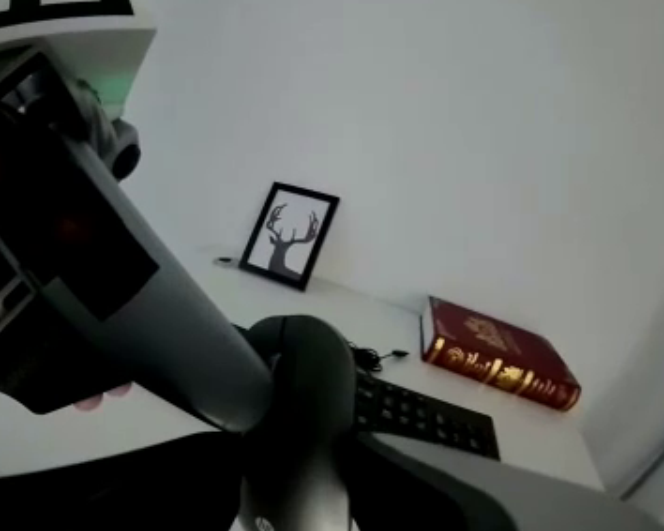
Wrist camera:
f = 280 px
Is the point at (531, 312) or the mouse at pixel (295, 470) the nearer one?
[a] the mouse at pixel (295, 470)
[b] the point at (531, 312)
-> [a]
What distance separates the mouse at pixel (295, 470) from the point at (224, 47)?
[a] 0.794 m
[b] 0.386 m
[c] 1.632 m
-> [a]
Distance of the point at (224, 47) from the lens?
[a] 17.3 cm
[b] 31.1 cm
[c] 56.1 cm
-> [c]
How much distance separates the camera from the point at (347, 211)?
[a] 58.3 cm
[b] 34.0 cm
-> [a]
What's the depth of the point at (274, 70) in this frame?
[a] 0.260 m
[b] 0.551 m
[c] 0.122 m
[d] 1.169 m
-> [b]
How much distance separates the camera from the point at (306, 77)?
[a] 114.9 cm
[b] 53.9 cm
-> [b]
